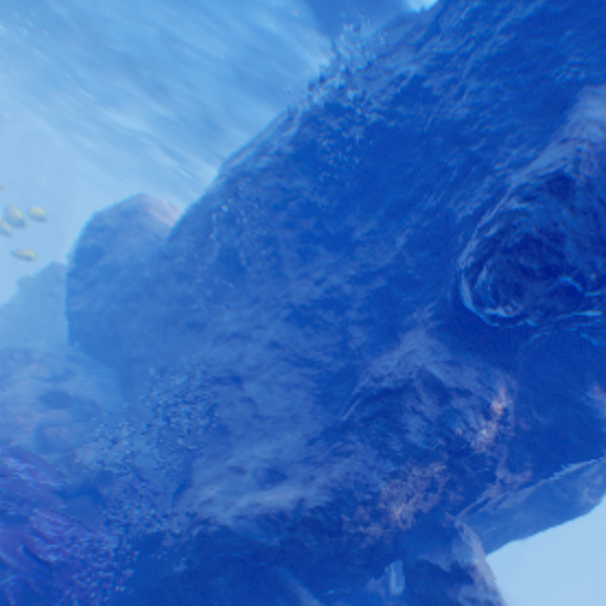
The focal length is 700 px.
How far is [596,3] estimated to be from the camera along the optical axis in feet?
30.8

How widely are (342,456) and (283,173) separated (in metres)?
5.36

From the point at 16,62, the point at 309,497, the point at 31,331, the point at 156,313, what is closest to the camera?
the point at 309,497

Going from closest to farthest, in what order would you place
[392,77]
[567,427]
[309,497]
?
[309,497], [567,427], [392,77]

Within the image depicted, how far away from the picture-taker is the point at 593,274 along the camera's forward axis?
772cm

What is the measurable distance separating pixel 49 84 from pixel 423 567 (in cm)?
2951

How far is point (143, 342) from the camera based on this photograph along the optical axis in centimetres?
1462

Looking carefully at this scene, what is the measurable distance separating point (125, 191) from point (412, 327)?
42.6 meters

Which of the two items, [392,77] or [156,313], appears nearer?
[392,77]

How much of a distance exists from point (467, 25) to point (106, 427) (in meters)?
9.26

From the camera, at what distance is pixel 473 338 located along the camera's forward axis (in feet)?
30.8

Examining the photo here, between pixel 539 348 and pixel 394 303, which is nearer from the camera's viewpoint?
pixel 539 348

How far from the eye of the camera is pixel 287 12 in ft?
51.0

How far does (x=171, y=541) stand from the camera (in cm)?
950

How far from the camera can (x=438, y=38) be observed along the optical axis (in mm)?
11144

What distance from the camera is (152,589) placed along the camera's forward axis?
31.7ft

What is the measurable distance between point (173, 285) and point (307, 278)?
3.32 meters

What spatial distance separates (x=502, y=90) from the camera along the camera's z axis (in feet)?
33.1

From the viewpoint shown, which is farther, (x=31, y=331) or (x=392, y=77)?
(x=31, y=331)

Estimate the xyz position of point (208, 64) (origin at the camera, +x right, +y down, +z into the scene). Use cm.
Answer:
(-216, -593, 2073)

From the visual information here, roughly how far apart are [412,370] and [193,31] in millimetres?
12976

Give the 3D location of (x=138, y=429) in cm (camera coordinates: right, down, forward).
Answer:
(-279, 232, 1291)

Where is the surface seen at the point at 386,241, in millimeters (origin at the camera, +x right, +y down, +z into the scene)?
(1361, -897, 11295)
